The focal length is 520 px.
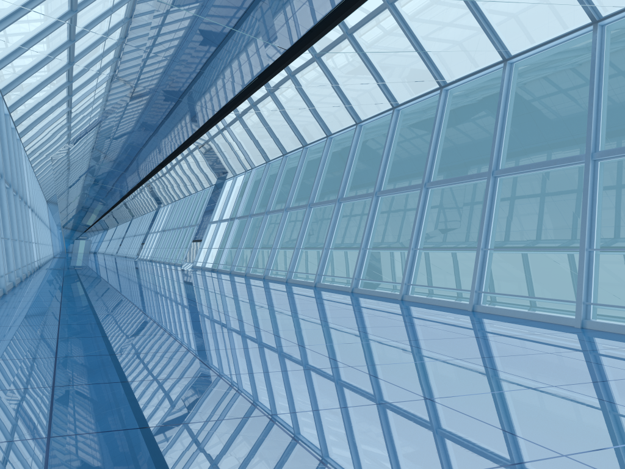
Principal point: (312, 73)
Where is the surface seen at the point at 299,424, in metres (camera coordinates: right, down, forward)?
(-0.06, 1.72, 2.53)

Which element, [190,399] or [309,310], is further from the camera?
[309,310]

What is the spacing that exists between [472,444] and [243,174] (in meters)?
22.5

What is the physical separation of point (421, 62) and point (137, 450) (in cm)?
777

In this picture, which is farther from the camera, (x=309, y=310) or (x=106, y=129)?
(x=106, y=129)

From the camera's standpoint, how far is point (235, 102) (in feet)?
35.0

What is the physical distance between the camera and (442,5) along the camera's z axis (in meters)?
6.50

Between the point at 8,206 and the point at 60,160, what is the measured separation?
894 centimetres

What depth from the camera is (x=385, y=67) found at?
30.0 feet

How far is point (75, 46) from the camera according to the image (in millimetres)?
9086

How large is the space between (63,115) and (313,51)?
370 inches

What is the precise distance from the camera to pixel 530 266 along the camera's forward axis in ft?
151

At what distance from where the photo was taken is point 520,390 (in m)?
3.29

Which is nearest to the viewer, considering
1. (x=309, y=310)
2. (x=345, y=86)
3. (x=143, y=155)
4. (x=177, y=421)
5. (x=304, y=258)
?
(x=177, y=421)

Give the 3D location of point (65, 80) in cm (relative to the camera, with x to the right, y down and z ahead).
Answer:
(-528, 16, 1105)

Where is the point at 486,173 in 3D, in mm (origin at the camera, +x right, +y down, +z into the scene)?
(3146, 1800, 9329)

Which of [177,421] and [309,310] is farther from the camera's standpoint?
[309,310]

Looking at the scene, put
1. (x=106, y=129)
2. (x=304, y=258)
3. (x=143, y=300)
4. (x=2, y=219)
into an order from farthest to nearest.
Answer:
(x=304, y=258)
(x=106, y=129)
(x=2, y=219)
(x=143, y=300)

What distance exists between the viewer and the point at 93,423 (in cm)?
246

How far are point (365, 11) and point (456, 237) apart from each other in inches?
1618

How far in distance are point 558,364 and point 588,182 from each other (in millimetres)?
3699

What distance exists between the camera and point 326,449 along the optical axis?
2.22 metres

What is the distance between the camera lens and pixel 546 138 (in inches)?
2028
